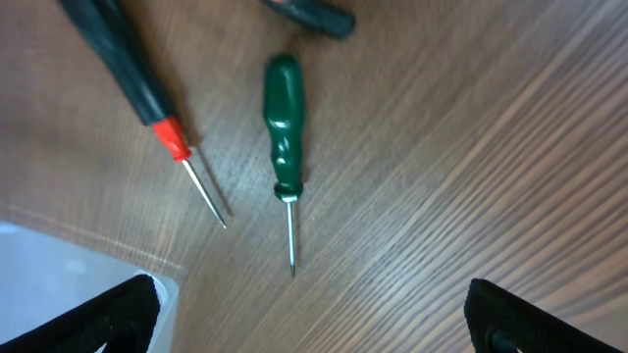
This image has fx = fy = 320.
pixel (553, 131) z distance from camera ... 14.7 cm
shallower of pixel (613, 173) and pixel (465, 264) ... pixel (613, 173)
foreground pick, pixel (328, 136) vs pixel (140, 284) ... pixel (140, 284)
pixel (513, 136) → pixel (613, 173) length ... 5.3 cm
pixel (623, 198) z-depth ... 15.8 cm
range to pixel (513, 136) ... 15.0 cm
